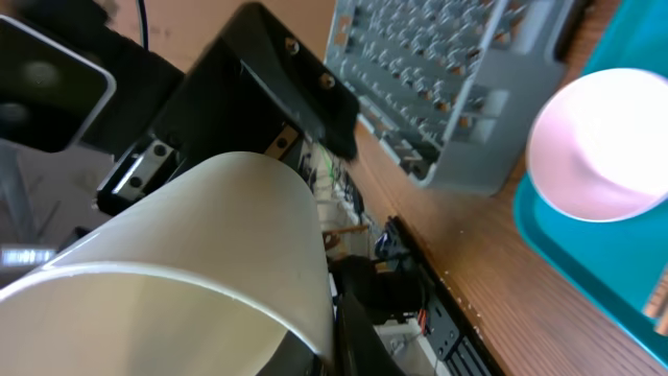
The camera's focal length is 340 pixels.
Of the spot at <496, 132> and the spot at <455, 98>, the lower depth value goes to the spot at <496, 132>.
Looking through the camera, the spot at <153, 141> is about 15.1 cm away.
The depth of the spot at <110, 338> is 9.3 cm.
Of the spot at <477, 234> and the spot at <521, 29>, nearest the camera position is the spot at <521, 29>.
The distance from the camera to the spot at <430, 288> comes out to 49.3 cm.
